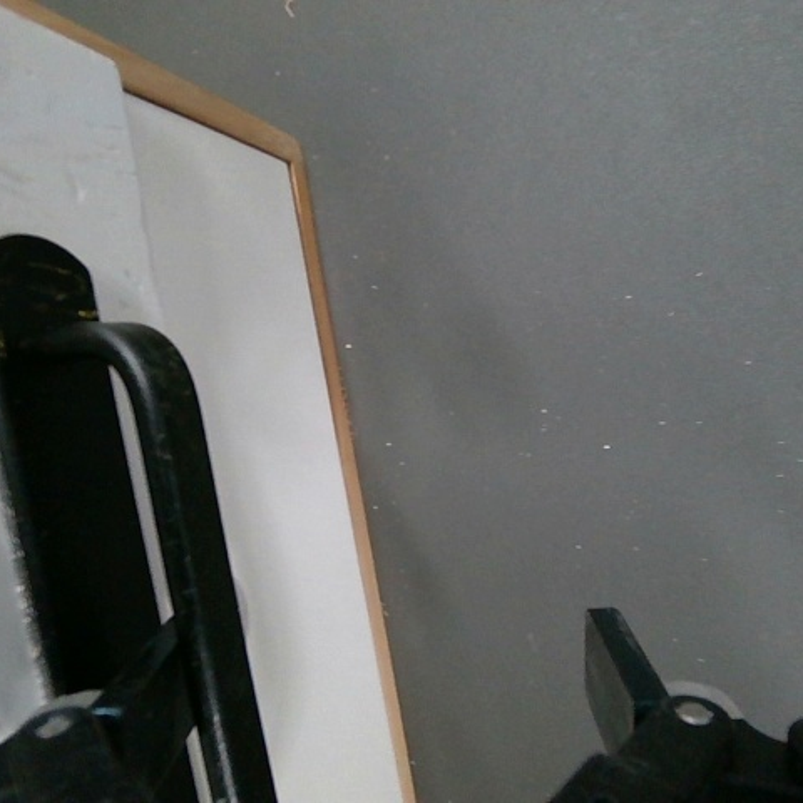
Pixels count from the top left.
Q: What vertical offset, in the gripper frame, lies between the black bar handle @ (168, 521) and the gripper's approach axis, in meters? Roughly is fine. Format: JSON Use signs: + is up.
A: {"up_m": 0.04}
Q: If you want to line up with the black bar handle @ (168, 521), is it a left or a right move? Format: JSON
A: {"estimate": "left"}
